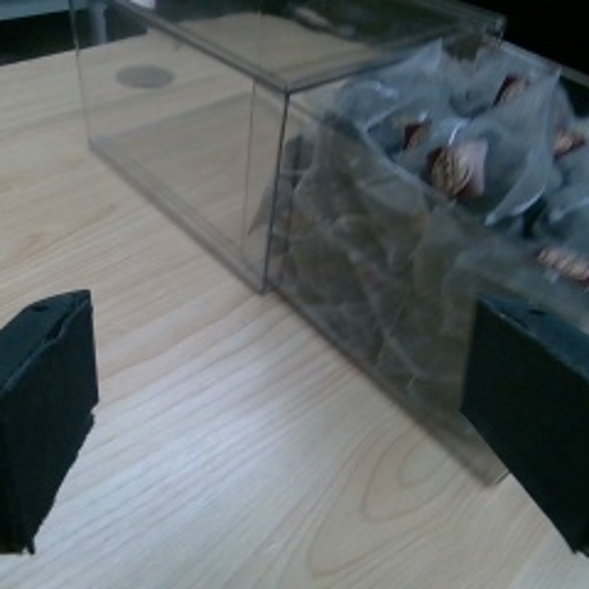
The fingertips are 10.9 centimetres off the table.
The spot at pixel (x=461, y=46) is 10.4 centimetres above the table.
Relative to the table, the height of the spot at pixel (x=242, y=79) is 10.4 centimetres.
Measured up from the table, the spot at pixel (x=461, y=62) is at 10.0 centimetres.
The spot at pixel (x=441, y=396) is 2.3 centimetres above the table.
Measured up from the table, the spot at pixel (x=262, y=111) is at 9.6 centimetres.
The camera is 19.4 centimetres above the table.
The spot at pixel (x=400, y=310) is 4.6 centimetres above the table.
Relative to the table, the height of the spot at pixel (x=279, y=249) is 3.1 centimetres.
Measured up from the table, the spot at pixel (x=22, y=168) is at 0.0 centimetres.
